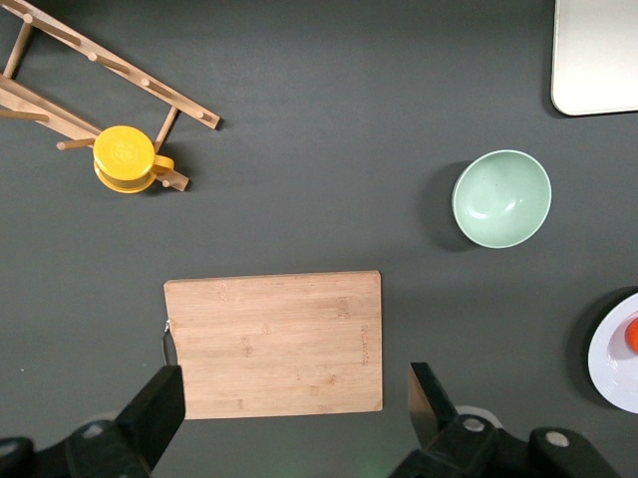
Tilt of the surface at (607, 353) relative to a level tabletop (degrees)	21
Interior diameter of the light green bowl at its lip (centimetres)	12.3
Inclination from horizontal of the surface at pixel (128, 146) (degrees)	30
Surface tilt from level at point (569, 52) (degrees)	1
